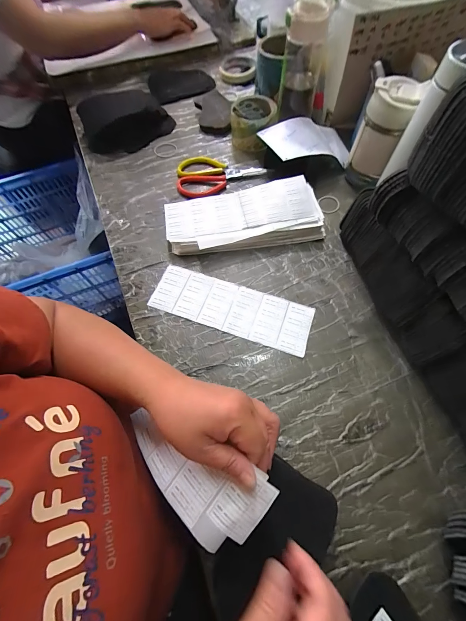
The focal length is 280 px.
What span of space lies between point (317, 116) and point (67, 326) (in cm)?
63.0

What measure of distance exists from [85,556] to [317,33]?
28.97 inches

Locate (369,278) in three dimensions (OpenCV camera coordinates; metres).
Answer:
(0.218, -0.050, 0.447)

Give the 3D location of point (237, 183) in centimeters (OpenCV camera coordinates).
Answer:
(0.9, -25.2, 55.5)

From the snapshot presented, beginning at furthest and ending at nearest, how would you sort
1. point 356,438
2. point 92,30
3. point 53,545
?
point 92,30
point 356,438
point 53,545

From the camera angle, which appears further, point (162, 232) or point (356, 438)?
point (162, 232)

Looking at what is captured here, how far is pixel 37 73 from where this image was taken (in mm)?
683

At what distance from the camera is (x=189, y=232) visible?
0.470 meters

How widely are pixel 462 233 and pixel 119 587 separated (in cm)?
43.8

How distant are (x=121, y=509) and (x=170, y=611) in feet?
0.710

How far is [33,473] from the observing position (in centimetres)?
19.9

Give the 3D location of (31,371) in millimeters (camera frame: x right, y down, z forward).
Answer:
(-193, 59, 268)

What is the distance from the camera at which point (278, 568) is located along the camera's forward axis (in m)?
0.205

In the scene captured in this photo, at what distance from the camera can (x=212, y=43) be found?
2.375ft

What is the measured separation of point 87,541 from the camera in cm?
20.7

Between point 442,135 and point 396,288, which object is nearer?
point 442,135

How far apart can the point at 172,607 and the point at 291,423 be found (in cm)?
26.4

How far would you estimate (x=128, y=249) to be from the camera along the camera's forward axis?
0.489 m

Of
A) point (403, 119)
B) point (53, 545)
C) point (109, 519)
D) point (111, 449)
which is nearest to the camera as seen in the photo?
point (53, 545)

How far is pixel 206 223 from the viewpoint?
48.0cm

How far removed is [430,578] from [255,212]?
0.521 m

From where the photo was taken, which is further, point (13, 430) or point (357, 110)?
point (357, 110)

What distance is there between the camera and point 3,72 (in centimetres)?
70.2
